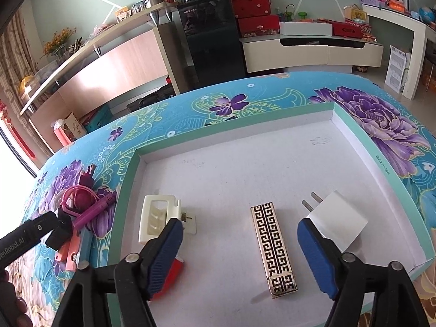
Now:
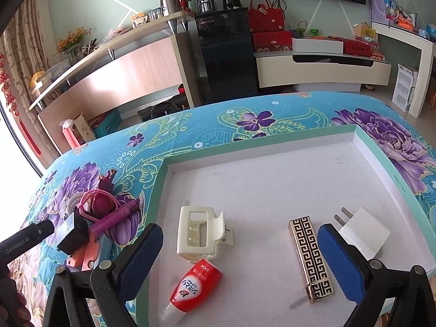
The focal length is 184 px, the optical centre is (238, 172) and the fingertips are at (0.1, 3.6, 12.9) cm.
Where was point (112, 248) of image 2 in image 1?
[92, 241]
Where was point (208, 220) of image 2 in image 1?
[168, 209]
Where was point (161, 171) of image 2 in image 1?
[131, 162]
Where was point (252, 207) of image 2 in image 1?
[217, 194]
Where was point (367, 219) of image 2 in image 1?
[340, 205]
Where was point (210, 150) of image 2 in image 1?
[179, 137]
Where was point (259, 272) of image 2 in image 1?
[221, 262]
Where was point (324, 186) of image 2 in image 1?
[295, 169]
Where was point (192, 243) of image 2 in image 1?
[157, 231]
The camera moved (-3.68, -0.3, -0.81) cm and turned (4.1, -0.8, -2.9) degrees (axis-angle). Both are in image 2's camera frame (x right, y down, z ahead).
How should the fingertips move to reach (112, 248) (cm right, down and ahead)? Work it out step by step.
In image 1: (92, 241)
Lens distortion: too large to triangulate
Depth by eye ≈ 18.7 cm
Right of the camera ≈ -16.7 cm
Down from the camera ≈ 10.1 cm
Offset = (right, down, depth) − fingertips = (-16.7, 10.1, 18.7) − (0.1, 3.6, 12.9) = (-16.8, 6.5, 5.8) cm
If I closed now, would that point be between the fingertips? no
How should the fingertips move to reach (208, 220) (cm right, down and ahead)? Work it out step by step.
In image 1: (168, 209)
Lens distortion: too large to triangulate
Depth by eye ≈ 17.0 cm
Right of the camera ≈ -2.9 cm
Down from the camera ≈ 4.6 cm
Offset = (right, down, depth) − fingertips = (-2.9, 4.6, 17.0) − (0.1, 3.6, 12.9) = (-3.0, 1.0, 4.1) cm
If I closed now, would that point be between the fingertips? no
